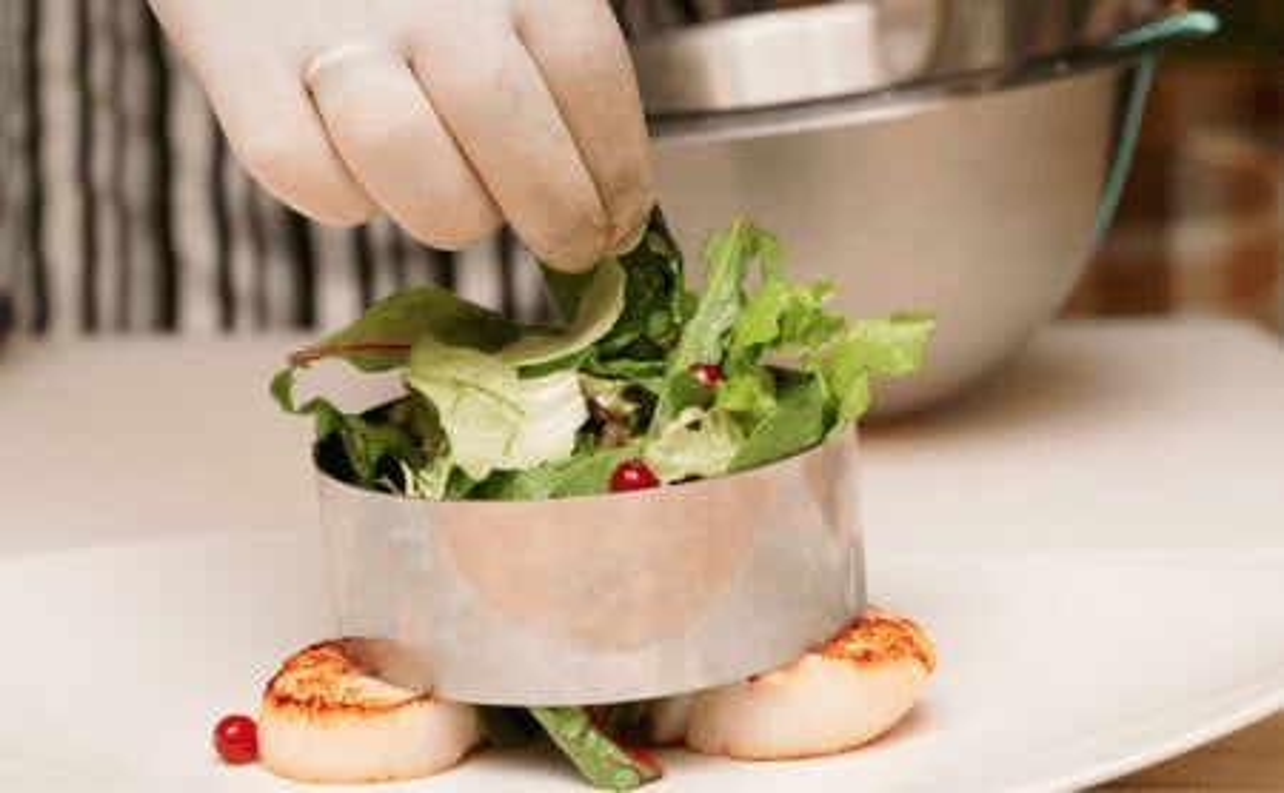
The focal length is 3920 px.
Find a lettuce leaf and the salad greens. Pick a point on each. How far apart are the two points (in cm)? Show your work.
Lettuce leaf: at (495, 409), depth ~ 67.3 cm
Salad greens: at (609, 375), depth ~ 68.8 cm
Offset in the image plane ~ 2.0 cm
Depth offset = 68.8 - 67.3 = 1.5 cm
Distance = sqrt(offset in the image plane**2 + depth offset**2) = sqrt(2.0**2 + 1.5**2) = 2.5 cm
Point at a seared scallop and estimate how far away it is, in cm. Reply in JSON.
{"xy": [820, 694], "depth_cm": 67.2}
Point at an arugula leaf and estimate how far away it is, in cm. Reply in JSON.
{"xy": [409, 326], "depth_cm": 70.3}
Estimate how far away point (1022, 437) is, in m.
0.905
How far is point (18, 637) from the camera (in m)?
0.759
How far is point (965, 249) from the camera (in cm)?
86.4
